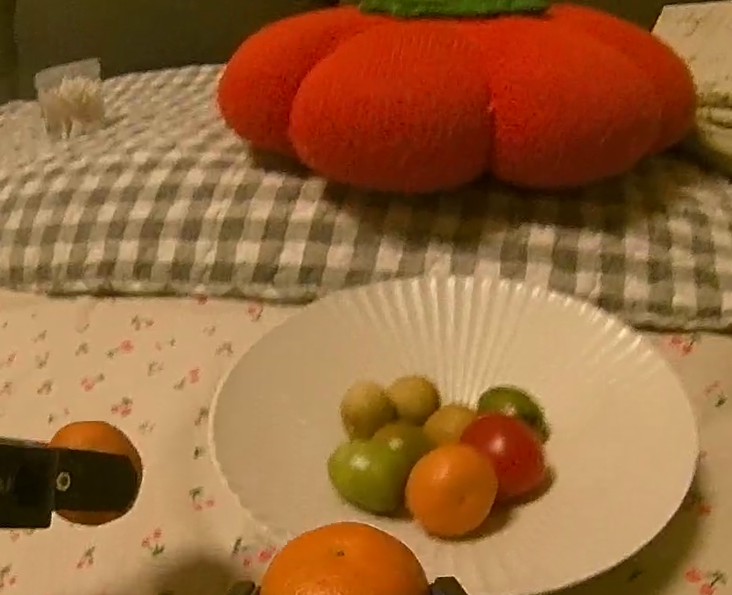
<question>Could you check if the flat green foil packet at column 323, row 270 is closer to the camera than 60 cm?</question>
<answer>I can't spot any flat green foil packet.</answer>
<question>how far is point column 461, row 405 from the white plate at column 601, row 384 in real life
Use a full sentence.</question>
<answer>The distance separating the white plate at column 601, row 384 and point column 461, row 405 is roughly 7.1 cm.</answer>
<question>From where this photo was taken, how far away is point column 177, row 300? Use a full sentence.</question>
<answer>From the viewpoint of this photo, point column 177, row 300 is 45.4 cm away.</answer>
<question>In this picture, how far from the camera is point column 92, row 139? Use a full sentence.</question>
<answer>Point column 92, row 139 is at a depth of 62.5 cm.</answer>
